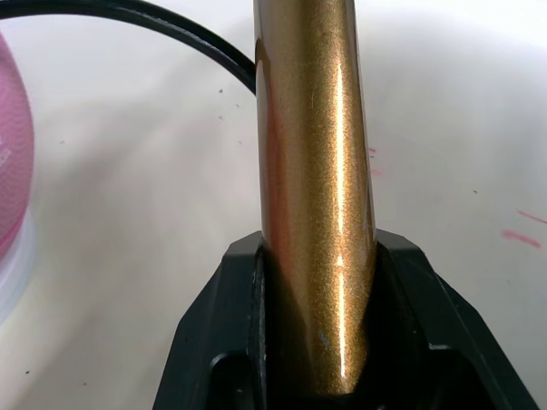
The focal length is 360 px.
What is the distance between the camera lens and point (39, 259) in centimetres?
17.4

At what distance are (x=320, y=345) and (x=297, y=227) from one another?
23 millimetres

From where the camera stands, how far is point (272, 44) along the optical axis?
0.082 m

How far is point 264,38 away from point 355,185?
4.1 centimetres

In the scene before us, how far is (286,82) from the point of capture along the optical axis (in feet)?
0.257

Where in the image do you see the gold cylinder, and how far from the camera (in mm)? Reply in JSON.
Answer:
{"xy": [314, 170], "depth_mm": 73}

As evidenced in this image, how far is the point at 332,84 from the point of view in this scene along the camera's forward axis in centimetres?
7.7

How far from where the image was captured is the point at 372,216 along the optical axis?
7.7 centimetres

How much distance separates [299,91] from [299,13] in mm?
18

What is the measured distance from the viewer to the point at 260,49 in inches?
3.35

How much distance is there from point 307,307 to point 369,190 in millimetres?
29

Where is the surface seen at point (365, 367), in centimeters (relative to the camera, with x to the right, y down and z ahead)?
(1.7, 3.0, 6.6)

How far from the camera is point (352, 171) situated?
0.075 meters

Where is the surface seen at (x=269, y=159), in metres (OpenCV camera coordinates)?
(-0.001, -0.010, 0.080)

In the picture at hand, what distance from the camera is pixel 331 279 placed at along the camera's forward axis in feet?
0.222
